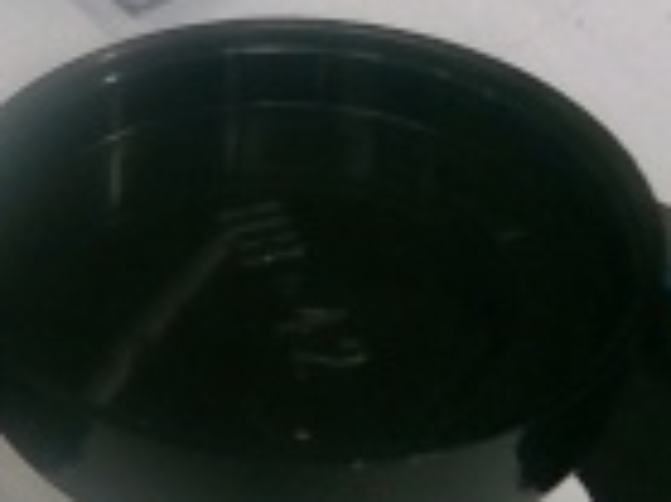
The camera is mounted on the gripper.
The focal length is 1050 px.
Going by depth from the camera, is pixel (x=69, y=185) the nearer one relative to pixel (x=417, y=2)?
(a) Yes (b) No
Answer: a
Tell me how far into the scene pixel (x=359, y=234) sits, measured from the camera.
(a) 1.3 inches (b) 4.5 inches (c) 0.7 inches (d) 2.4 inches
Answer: b
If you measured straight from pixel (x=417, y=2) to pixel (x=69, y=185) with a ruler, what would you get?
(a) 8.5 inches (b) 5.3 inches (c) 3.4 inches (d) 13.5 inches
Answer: b
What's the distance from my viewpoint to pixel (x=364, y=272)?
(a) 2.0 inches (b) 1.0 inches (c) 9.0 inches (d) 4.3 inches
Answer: d
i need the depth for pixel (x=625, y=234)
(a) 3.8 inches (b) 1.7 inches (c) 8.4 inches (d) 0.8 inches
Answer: a
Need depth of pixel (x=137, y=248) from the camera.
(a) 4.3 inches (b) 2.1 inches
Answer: a
